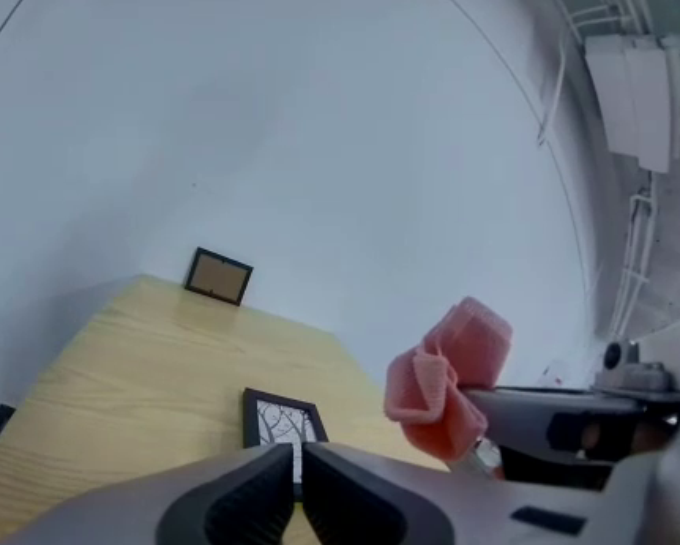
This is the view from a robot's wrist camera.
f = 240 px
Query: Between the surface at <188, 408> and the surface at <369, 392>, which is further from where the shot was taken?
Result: surface at <369, 392>
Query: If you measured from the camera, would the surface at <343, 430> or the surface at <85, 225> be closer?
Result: surface at <343, 430>
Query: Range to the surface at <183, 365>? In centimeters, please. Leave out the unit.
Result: 26.5
